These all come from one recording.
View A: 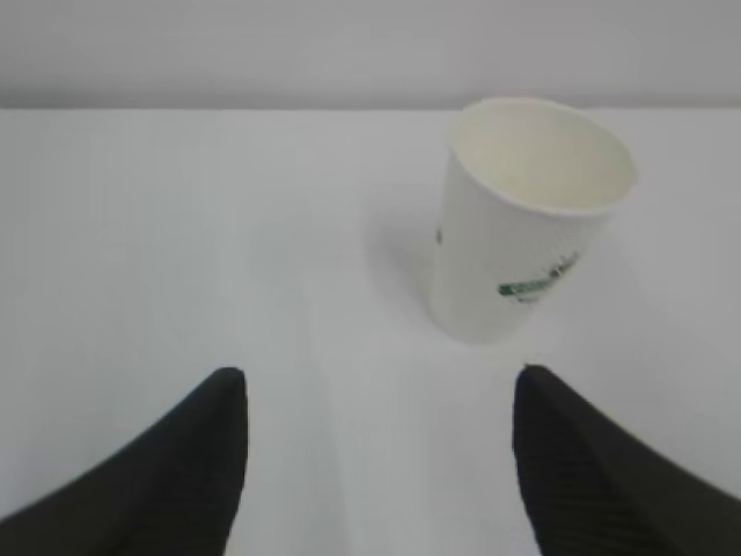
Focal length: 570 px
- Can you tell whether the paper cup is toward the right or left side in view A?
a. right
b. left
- a. right
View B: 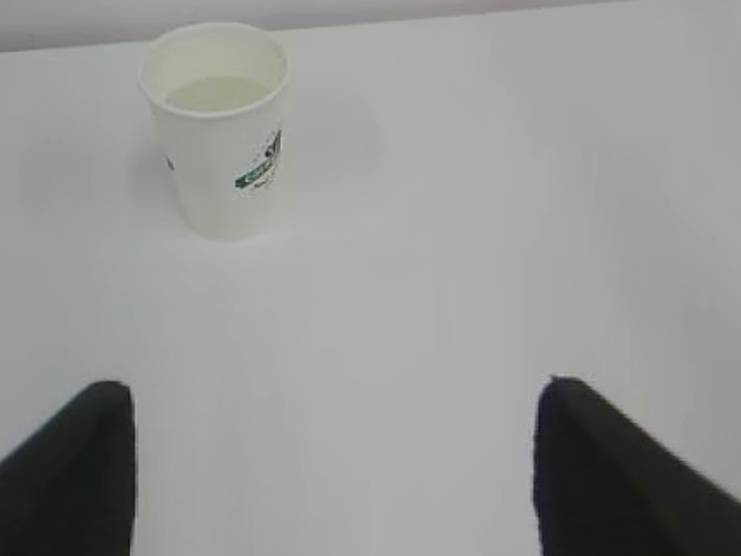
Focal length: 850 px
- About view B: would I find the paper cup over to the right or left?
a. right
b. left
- b. left
